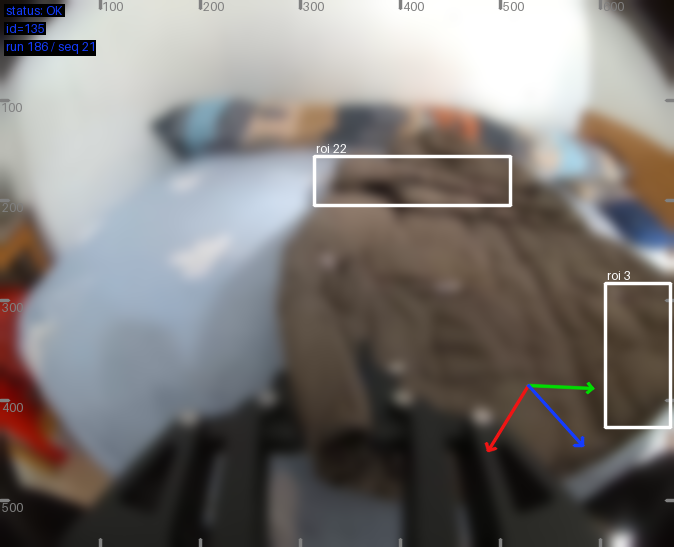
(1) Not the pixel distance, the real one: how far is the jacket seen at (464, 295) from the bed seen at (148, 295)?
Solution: The straight-line distance between the jacket seen at (464, 295) and the bed seen at (148, 295) is 13.7 inches.
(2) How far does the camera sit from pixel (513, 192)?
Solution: Pixel (513, 192) sits 12.7 inches from the camera.
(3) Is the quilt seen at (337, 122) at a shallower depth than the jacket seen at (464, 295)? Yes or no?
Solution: no
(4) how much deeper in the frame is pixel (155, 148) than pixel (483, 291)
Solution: Pixel (155, 148) is more remote from the camera than pixel (483, 291) by 16.7 inches.
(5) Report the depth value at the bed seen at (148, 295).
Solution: The range from the camera to the bed seen at (148, 295) is 10.2 inches.
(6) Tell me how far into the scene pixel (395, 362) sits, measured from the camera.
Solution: Pixel (395, 362) has a depth from the camera of 6.4 inches.
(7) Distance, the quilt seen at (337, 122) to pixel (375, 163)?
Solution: From the quilt seen at (337, 122) to pixel (375, 163) it is 17.2 inches.
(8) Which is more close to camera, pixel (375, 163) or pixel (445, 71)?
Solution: Weighing pixel (375, 163) against pixel (445, 71) for camera distance, the nearer is pixel (375, 163).
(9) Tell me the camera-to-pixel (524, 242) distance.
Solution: The distance from the camera to pixel (524, 242) is 10.6 inches.
